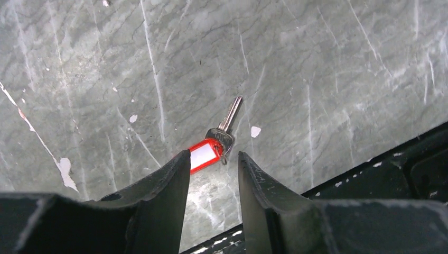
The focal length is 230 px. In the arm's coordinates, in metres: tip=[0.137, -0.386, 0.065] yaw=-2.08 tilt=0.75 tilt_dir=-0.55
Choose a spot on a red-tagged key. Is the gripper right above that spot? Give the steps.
Red-tagged key: at (209, 151)
Going straight down, the gripper lands at: (214, 140)
Error right in the image: about -0.005 m
Error up in the image: about -0.010 m
Image right, in the arm's axes = (cos(yaw), sin(yaw)) = (cos(-2.08), sin(-2.08)) = (-0.487, -0.873)
Image up, in the arm's axes = (-sin(yaw), cos(yaw)) = (0.873, -0.487)
Move = error right * image right + error up * image up = -0.005 * (-0.487, -0.873) + (-0.010) * (0.873, -0.487) = (-0.006, 0.009) m
Target = tip + move = (0.137, -0.386) + (-0.006, 0.009) = (0.131, -0.377) m
Length of the move = sqrt((-0.006)^2 + 0.009^2) = 0.011 m
Lined up (within 0.02 m)? 0.011 < 0.02, so yes
